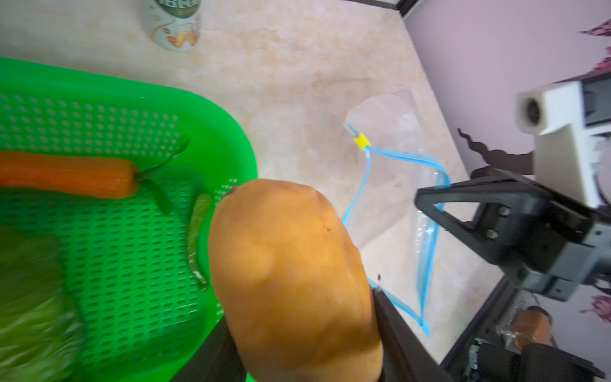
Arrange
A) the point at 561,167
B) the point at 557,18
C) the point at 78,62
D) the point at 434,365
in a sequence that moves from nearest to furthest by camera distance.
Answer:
the point at 434,365, the point at 561,167, the point at 78,62, the point at 557,18

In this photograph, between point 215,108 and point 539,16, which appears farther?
point 539,16

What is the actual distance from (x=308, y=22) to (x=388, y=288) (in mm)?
482

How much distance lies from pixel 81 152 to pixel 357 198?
1.139 ft

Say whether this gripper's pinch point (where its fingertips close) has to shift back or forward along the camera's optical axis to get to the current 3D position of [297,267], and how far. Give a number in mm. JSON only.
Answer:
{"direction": "back", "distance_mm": 35}

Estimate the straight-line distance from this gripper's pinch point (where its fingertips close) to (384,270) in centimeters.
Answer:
31.1

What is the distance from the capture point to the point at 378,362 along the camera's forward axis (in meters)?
0.074

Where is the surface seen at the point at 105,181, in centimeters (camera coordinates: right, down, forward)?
(-18.7, 0.0, 19.5)

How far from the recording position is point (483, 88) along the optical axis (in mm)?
539

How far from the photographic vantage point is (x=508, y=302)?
48.1 centimetres

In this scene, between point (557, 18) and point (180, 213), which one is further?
point (557, 18)

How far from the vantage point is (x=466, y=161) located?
61.2 centimetres

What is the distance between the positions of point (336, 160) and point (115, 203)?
296 millimetres

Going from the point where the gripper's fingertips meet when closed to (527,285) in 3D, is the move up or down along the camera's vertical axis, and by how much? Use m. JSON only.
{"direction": "down", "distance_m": 0.021}

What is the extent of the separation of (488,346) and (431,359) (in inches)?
19.40

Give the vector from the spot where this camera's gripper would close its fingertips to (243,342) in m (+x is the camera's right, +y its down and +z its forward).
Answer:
(-0.018, -0.008, -0.033)

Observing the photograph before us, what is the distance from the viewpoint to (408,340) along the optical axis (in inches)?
2.57

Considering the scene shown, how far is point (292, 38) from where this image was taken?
390mm

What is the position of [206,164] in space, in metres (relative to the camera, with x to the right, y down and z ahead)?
(-0.120, -0.019, 0.250)

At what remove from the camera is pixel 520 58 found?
1.550 ft

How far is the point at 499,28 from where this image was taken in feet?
1.603

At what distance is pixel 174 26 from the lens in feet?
0.816

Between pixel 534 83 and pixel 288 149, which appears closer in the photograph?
pixel 288 149

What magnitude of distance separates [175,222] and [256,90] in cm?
21.0

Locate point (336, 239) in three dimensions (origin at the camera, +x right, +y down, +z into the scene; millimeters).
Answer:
(9, 18, 69)

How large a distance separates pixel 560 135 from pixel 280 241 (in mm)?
222

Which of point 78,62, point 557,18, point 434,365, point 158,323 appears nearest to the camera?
point 434,365
